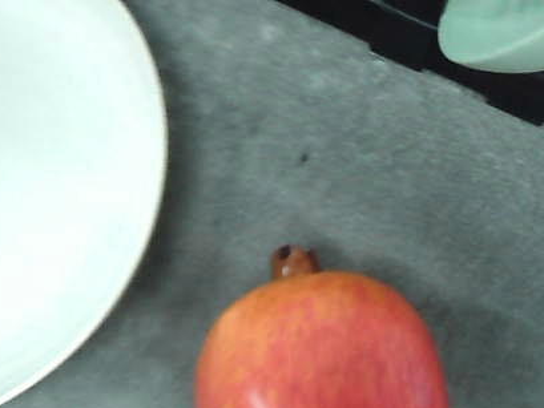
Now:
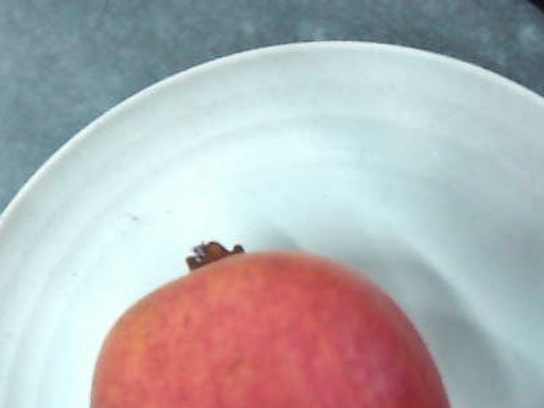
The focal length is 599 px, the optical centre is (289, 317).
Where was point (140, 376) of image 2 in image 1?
moved
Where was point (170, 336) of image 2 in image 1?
moved
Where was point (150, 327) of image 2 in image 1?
moved
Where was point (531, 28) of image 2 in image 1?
out of view
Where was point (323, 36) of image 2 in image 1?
out of view
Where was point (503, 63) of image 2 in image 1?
out of view
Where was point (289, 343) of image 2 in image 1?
moved
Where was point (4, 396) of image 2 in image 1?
out of view
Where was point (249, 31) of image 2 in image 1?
out of view
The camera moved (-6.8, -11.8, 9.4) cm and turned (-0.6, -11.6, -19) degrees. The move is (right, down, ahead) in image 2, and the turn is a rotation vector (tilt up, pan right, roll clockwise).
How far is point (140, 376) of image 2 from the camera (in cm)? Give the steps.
Same point in image 1: it moved, so can't triangulate
Depth by eye: about 10.2 cm
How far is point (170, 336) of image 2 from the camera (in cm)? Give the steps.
Same point in image 1: it moved, so can't triangulate
Depth by eye: about 10.3 cm
